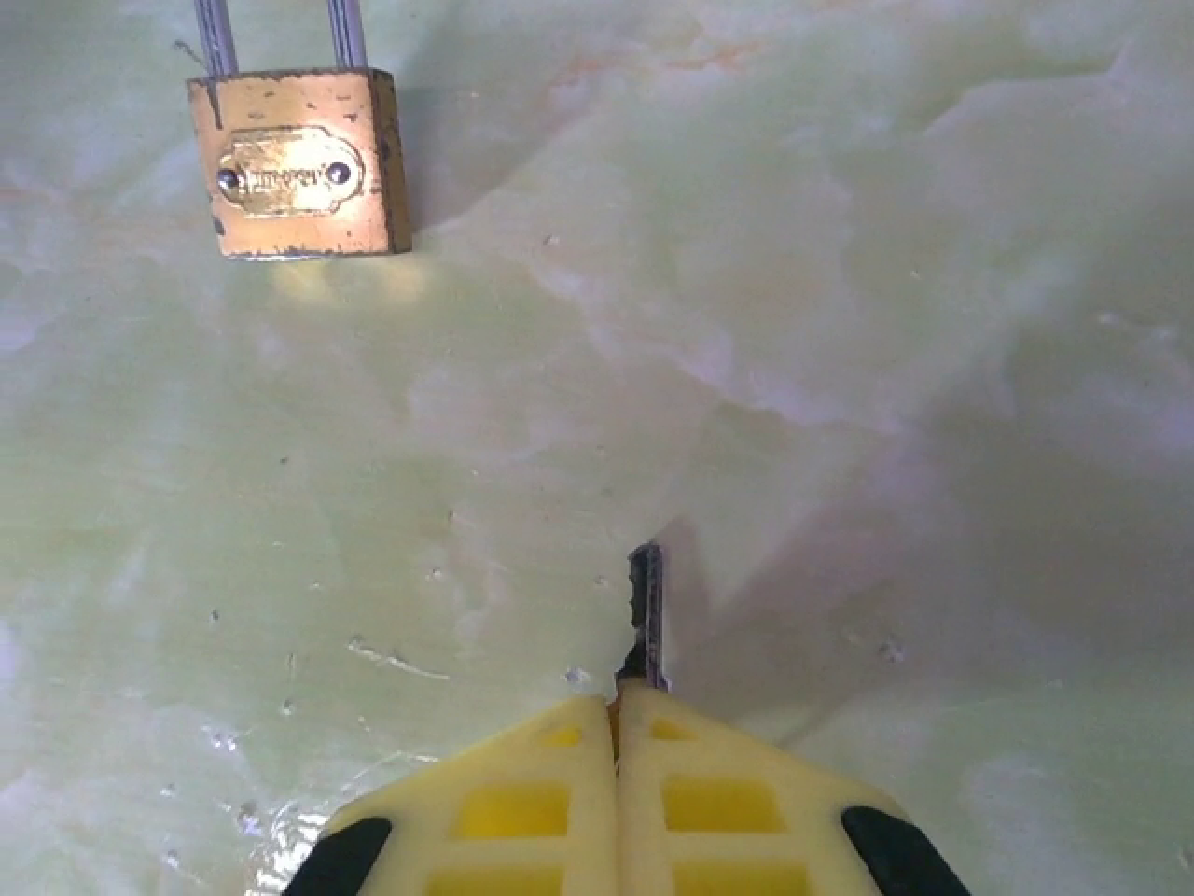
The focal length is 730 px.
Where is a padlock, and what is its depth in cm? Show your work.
Pixel: (301, 148)
Endpoints: (198, 137), (397, 115)
Size in the image = sqrt((397 - 198)**2 + (137 - 115)**2) = 200 px
Real size ~ 3.0 cm
Depth = focal length * real size / size in the image = 730 * 3.0 / 200 = 10.9 cm
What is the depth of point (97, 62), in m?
0.14
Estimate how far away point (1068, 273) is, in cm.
10.0
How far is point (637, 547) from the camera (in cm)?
10.4
